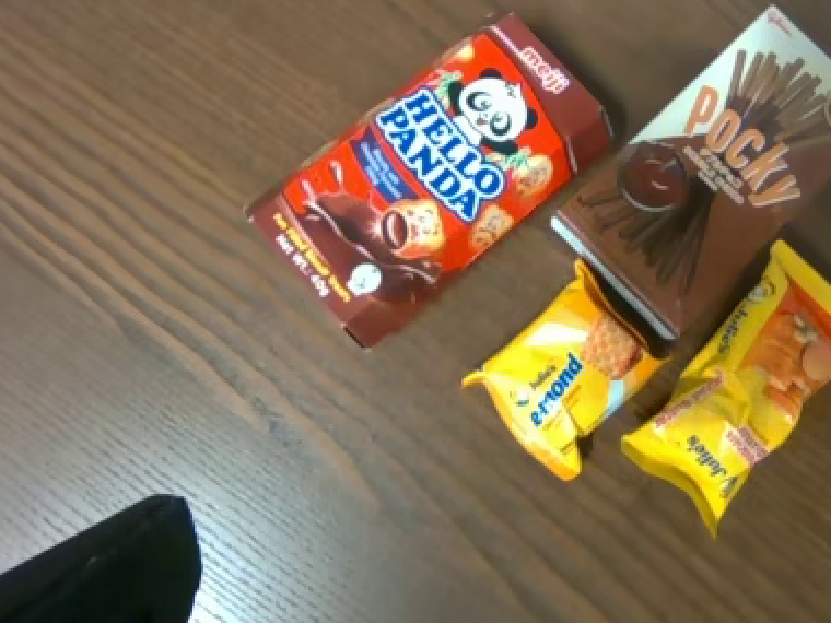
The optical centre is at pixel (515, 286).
- Using camera axes x right, y forward, z up, what displacement in cm would take the gripper's fingertips to the yellow packet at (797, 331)?
= (12.2, 21.1, 1.4)
